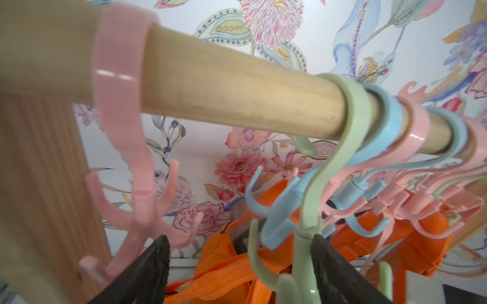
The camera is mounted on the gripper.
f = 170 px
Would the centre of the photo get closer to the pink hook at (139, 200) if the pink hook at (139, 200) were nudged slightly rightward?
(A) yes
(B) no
(A)
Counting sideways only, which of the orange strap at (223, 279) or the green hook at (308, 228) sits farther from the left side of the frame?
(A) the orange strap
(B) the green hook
(B)
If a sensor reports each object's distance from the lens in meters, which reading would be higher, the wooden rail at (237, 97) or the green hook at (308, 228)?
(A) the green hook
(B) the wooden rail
(A)
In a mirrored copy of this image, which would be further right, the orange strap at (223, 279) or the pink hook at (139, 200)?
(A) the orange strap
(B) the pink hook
(B)
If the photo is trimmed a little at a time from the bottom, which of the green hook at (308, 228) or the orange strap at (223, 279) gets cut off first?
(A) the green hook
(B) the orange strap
(B)
